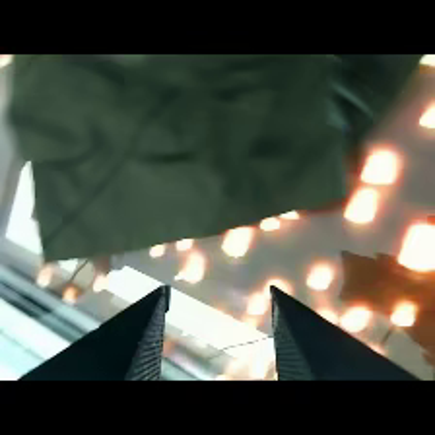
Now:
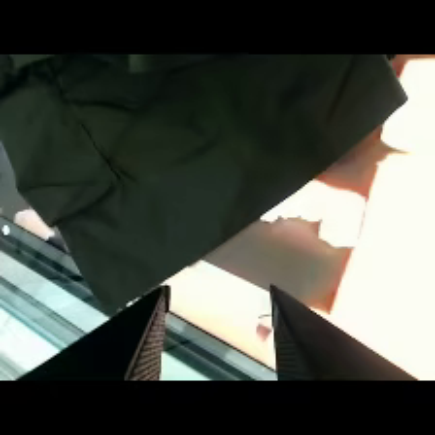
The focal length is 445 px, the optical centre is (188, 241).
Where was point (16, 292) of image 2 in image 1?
out of view
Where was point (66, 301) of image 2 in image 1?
[38, 332]
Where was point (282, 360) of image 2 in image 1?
on the gripper
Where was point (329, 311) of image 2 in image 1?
hidden
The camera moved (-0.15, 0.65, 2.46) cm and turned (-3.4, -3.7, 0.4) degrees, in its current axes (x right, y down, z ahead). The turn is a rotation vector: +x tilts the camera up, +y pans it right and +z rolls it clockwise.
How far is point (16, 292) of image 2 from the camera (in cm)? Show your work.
In image 1: out of view, so can't triangulate
Depth by eye ~ 45.2 cm
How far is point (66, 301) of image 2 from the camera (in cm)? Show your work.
In image 1: (38, 332)
Lens distortion: small
Without the rotation = (38, 332) rotated by (3.4, 3.7, -0.4) degrees = (71, 304)
Shift in x = 71 - 66 = 5 px, too small to triangulate
Depth by eye ~ 42.2 cm
